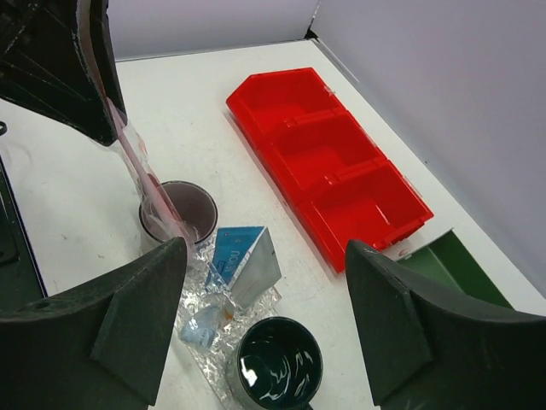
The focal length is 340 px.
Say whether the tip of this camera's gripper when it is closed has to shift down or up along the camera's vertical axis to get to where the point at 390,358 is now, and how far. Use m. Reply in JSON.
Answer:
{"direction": "down", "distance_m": 0.025}

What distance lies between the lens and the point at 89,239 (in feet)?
1.415

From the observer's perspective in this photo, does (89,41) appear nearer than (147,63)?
Yes

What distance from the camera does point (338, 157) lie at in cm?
64.2

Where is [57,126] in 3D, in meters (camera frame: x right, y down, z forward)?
(-0.328, -0.118, 0.511)

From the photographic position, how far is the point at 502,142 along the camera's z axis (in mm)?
617

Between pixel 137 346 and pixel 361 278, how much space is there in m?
0.078

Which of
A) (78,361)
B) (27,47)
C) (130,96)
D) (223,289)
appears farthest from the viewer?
(130,96)

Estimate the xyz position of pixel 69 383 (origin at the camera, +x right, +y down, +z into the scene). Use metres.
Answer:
(-0.039, 0.035, 0.065)

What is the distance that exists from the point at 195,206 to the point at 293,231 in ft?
0.543

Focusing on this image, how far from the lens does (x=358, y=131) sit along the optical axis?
58.5cm

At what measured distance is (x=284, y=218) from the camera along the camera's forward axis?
1.761 ft

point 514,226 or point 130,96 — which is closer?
point 130,96

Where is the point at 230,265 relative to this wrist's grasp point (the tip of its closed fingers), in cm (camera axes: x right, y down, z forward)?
(-4.1, 4.8, 21.4)

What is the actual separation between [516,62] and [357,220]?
37.5 centimetres

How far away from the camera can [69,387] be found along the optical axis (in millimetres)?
66

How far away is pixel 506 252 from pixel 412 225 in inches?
11.96

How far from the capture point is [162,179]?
51.3 centimetres

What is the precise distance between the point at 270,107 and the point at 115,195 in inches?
13.27

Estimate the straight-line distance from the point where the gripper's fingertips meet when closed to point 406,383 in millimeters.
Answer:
80

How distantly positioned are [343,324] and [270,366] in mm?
125

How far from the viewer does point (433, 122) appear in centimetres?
72.0

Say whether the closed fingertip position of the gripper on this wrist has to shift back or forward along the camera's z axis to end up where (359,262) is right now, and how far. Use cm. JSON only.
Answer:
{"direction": "back", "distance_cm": 2.4}

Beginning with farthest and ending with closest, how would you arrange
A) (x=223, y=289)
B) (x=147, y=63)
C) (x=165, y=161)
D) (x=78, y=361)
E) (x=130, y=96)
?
1. (x=147, y=63)
2. (x=130, y=96)
3. (x=165, y=161)
4. (x=223, y=289)
5. (x=78, y=361)

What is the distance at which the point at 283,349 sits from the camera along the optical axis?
0.396 meters

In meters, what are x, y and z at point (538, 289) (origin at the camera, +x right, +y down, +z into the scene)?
(0.503, 0.162, 0.624)

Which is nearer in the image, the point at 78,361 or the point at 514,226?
the point at 78,361
